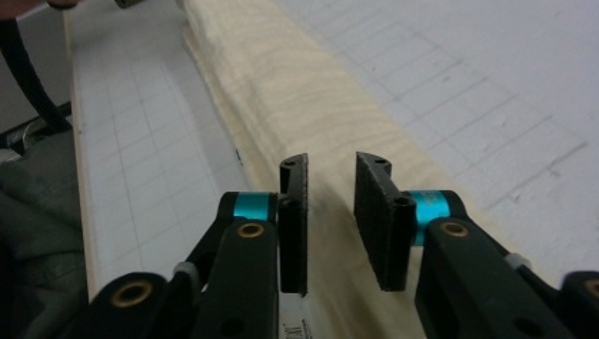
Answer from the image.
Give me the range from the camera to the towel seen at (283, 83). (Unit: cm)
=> It's about 19.2 centimeters away.
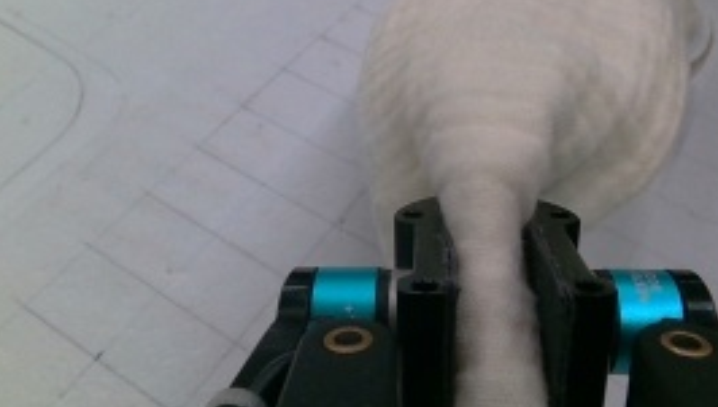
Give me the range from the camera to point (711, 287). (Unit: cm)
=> It's about 14.5 centimeters away.
